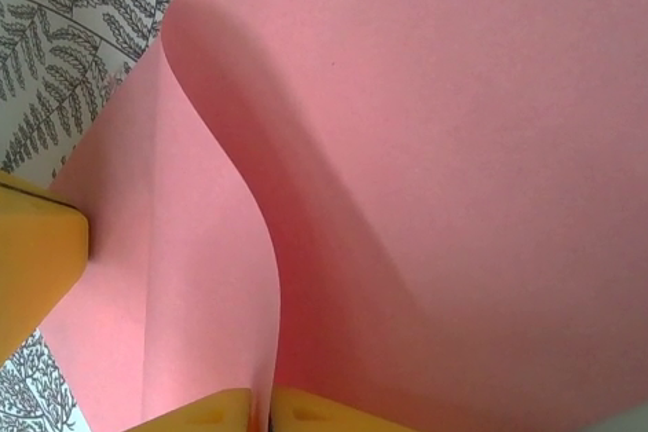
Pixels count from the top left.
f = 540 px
> Can you tell how far the salmon-pink paper sheet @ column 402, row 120 is from the camera?
3.3 inches or so.
> Looking at the gripper, is the salmon-pink paper sheet off to its left or its right?
Right.
